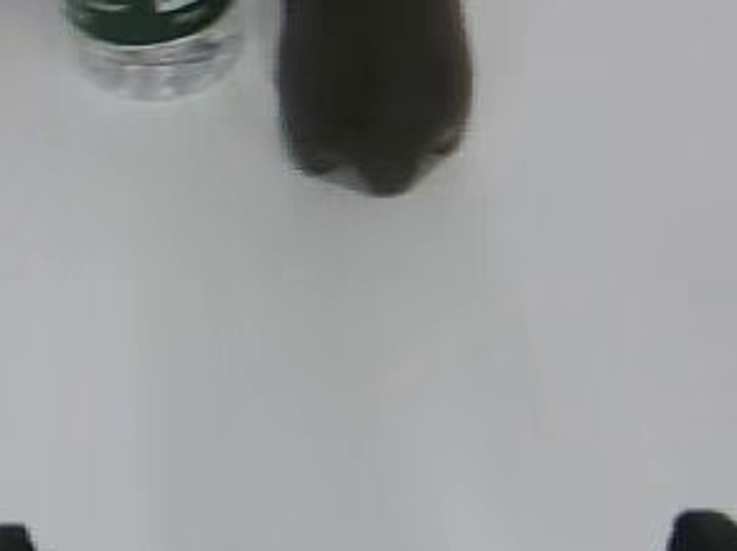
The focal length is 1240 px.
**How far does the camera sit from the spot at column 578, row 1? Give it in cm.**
41.2 cm or so.

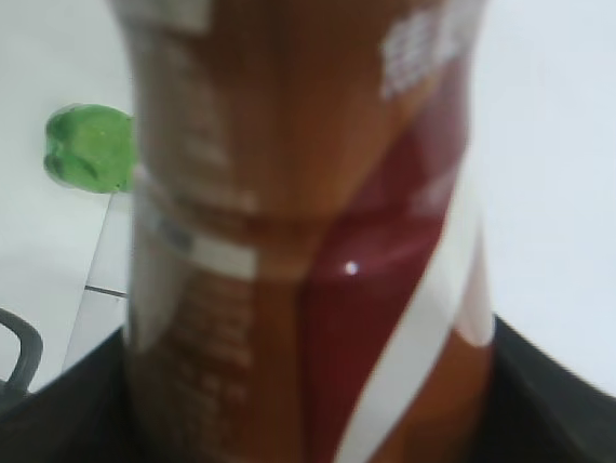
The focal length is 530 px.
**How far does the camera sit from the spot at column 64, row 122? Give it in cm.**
38.8 cm or so.

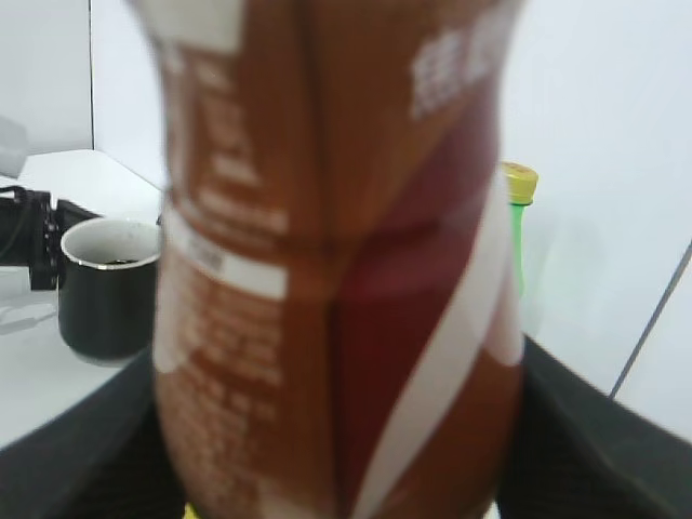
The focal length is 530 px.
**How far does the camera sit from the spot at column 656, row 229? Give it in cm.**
41.7 cm or so.

